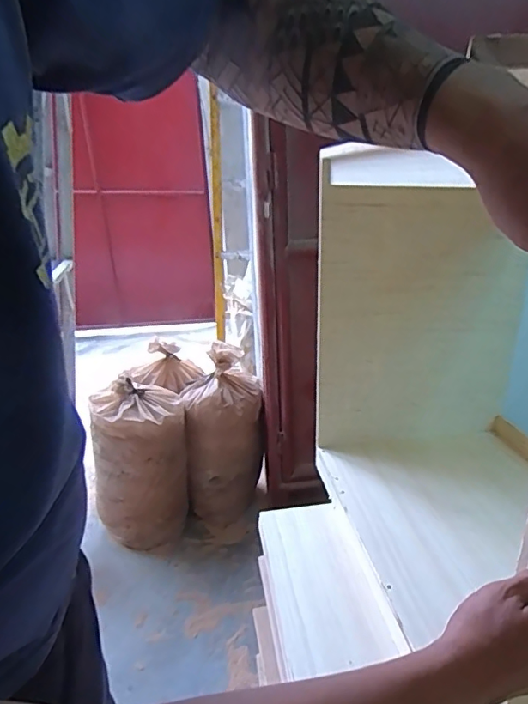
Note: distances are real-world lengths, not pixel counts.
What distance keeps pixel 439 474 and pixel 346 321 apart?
45.3 centimetres

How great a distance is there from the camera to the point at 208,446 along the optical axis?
5.604 ft

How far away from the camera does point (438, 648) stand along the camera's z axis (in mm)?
306

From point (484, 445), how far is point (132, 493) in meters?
1.114

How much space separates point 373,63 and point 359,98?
20mm

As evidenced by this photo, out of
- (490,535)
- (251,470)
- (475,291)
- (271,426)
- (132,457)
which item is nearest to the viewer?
(490,535)

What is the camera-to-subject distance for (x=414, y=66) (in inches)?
12.36

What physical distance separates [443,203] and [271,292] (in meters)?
0.617

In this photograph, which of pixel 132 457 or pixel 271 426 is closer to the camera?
pixel 132 457

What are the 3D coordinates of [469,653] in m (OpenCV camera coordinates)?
(0.141, 0.209, 0.300)

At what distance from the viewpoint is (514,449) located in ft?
4.083

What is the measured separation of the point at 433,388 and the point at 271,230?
2.181 ft

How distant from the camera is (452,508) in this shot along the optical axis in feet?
3.389

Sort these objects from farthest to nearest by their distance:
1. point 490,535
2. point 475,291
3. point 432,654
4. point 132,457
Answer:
1. point 132,457
2. point 475,291
3. point 490,535
4. point 432,654

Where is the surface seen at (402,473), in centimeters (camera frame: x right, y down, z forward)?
(35.3, 31.3, 119.5)

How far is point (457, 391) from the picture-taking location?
4.365 feet

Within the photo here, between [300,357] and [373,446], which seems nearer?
[373,446]

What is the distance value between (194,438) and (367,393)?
695 mm

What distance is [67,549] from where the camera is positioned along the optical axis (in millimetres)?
385

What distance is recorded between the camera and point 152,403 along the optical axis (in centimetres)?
165.1

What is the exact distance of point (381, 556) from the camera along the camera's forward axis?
0.878m

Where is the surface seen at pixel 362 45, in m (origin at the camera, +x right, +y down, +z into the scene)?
(0.064, -0.186, 0.335)

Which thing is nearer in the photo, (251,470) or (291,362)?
(291,362)
